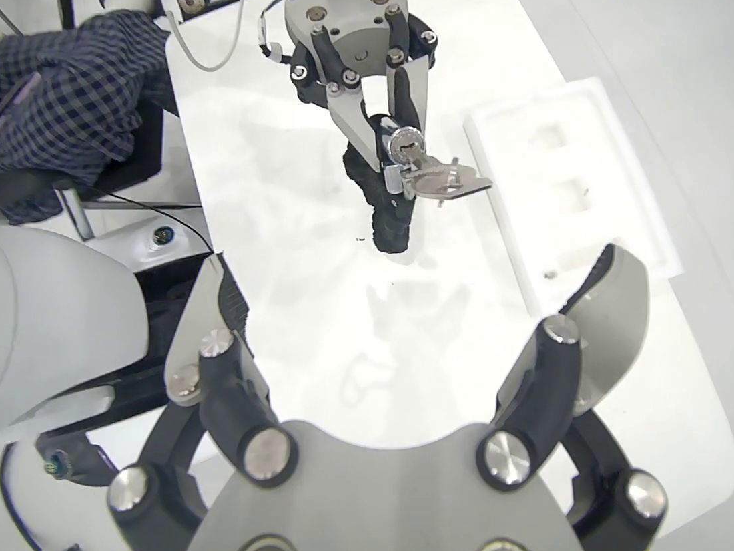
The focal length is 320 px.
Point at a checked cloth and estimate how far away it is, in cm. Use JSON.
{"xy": [62, 95], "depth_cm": 41.9}
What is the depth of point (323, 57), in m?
0.177
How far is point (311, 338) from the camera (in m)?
0.445
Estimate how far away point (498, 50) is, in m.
0.513
